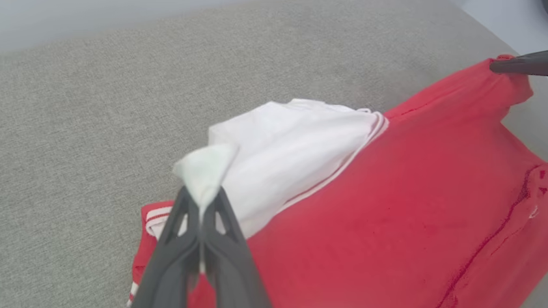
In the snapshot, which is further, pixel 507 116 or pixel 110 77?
pixel 507 116

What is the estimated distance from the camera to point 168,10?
1.902 ft

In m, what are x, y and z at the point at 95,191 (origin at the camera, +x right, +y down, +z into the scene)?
(-0.142, 0.029, 0.234)

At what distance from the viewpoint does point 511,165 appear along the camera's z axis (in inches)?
15.15

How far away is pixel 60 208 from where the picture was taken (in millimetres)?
219

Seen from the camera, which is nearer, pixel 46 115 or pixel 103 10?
pixel 46 115

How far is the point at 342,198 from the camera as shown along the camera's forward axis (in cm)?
29.8

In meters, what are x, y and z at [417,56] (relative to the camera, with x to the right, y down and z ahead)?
(0.189, -0.130, 0.466)

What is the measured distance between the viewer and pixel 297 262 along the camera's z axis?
25.2 cm

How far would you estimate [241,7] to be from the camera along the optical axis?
1.489ft

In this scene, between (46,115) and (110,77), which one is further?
(110,77)

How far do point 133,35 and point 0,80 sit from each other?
15.1 centimetres

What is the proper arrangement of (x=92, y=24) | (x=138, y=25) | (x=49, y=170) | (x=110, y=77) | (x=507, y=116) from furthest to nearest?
(x=92, y=24)
(x=507, y=116)
(x=138, y=25)
(x=110, y=77)
(x=49, y=170)

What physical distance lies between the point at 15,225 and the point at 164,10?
1.604 ft

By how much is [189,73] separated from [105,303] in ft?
0.773

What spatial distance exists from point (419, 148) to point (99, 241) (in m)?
0.319

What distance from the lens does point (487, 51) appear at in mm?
541

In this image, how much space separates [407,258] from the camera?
0.935ft

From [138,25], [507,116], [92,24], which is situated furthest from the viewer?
[92,24]

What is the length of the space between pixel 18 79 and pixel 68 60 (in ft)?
0.176

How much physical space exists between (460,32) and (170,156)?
0.511 meters

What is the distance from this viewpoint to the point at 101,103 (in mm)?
285

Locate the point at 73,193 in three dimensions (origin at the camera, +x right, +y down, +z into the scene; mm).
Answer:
(-157, 31, 228)
